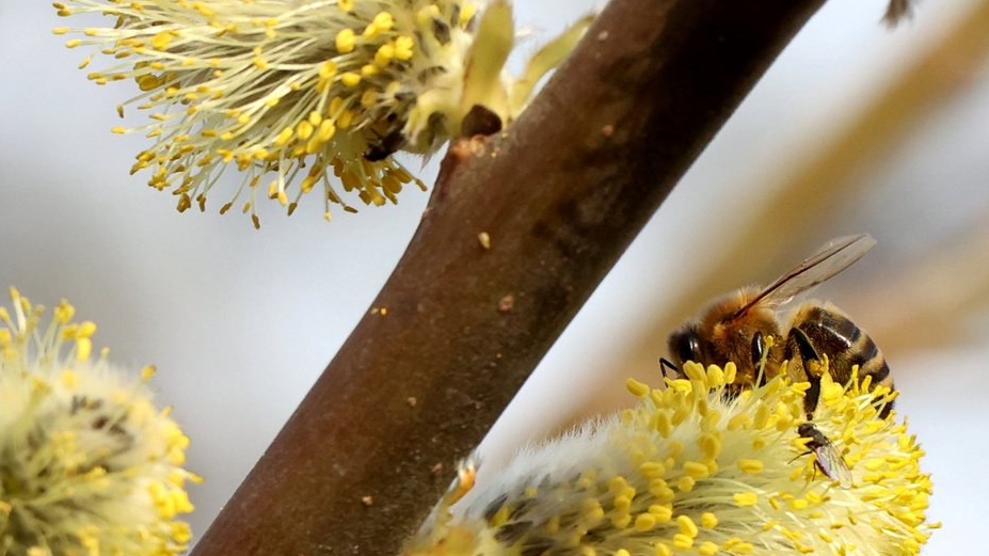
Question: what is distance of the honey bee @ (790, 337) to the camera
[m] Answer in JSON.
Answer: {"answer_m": 0.148}

